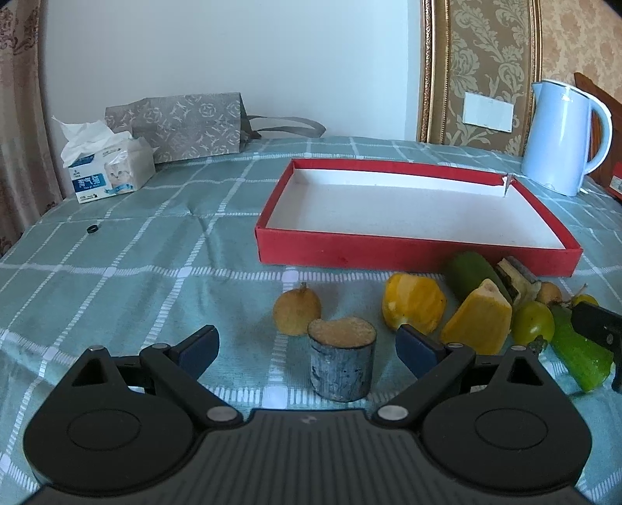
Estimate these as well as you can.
**Would you say pixel (398, 146) sits under 30 centimetres away from the camera? Yes or no?**
no

**Pixel (110, 47) — depth? (in centimetres) Leave out the unit.**
55.7

**Identify whichever of pixel (350, 361) and pixel (96, 299) lies farther from the camera.**
pixel (96, 299)

**When you look at this picture and think about how far things are from the camera, which would you say is nearer, pixel (393, 126) or pixel (149, 229)?**
pixel (149, 229)

**What's the distance between pixel (110, 47) and pixel (149, 229)? (in centimetres) Leave out the unit.**
80.5

**So how far away from us is pixel (118, 92) in this picture? (in centimetres) Leave out the unit.**
65.0

**how far pixel (96, 299) from pixel (350, 361)
(in centimetres) Leave out the unit.**
21.8

